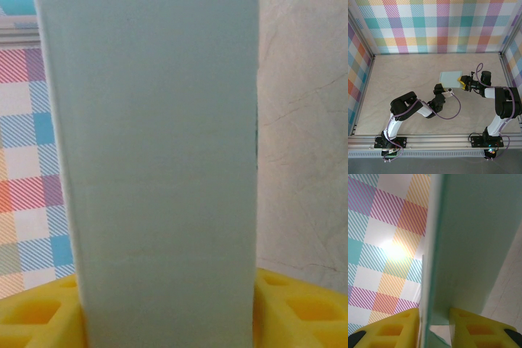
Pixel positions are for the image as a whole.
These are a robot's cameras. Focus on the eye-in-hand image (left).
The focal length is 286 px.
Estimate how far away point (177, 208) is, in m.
0.067
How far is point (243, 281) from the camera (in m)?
0.072
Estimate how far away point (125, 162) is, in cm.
6.4
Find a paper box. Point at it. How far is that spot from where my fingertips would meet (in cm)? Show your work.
Where the fingertips would meet: pixel (172, 282), depth ≈ 9.3 cm
Paper box: pixel (157, 160), depth ≈ 6.4 cm
Forward = object depth − fingertip depth = 6.4 − 9.3 = -2.9 cm
Right of the fingertips ≈ -0.4 cm
Down from the fingertips ≈ -3.8 cm
Straight-line distance = √(forward² + right² + down²) = √((-2.9)² + (-0.4)² + (-3.8)²) = 4.8 cm
